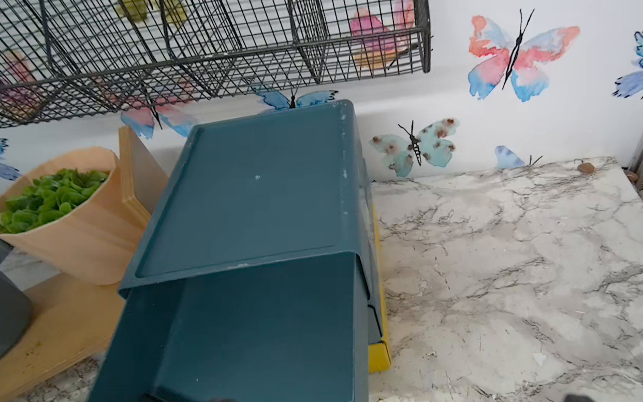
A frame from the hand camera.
Is the spot at pixel [404, 187] out past 10 inches from the camera? Write 1 for yes and 0 for no.
Answer: 1
What depth would a depth sensor at the camera report for the spot at pixel [523, 334]? Tell me briefly.
Answer: It's about 15.0 inches away.
What's the z-distance of the spot at pixel [458, 105] from the camera? Tell me briefly.
Answer: Roughly 20.6 inches.
Which is more close to camera, the spot at pixel [408, 80] or the spot at pixel [558, 300]? Tell me briefly.
Answer: It looks like the spot at pixel [558, 300] is nearer.
